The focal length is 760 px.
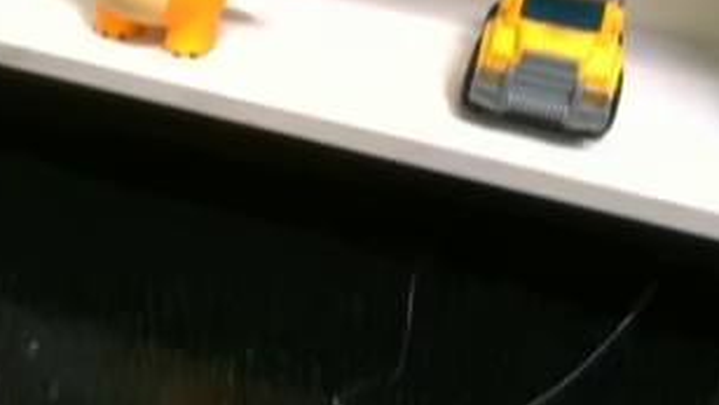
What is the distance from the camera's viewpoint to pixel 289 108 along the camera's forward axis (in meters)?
0.319

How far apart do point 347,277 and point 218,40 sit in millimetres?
132

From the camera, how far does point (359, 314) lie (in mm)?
353

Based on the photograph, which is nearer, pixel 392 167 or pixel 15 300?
pixel 15 300

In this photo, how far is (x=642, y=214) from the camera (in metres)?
0.304

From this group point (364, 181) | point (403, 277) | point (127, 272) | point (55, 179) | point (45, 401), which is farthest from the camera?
point (364, 181)

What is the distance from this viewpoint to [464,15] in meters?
0.440

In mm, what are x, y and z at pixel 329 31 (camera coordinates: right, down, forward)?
(-16, -89, 393)

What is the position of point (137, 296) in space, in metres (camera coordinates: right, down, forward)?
(-0.102, 0.043, 0.342)

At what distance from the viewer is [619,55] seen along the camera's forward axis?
30.9 cm

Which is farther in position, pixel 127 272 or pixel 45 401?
pixel 127 272

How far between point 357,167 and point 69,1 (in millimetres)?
188

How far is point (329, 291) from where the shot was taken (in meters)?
0.363

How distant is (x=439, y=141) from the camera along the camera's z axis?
313 mm

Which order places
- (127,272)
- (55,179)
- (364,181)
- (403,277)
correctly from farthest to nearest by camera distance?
1. (364,181)
2. (55,179)
3. (403,277)
4. (127,272)

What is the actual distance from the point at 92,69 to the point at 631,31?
306 mm

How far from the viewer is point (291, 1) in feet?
1.400

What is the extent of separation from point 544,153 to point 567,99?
0.079 ft

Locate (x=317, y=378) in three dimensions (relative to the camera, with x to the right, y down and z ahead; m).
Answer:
(-0.018, 0.073, 0.318)

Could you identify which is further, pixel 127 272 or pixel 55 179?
pixel 55 179

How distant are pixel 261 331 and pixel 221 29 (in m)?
0.153

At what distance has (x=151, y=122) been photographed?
0.474 meters

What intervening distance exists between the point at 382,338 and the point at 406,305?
0.087 ft
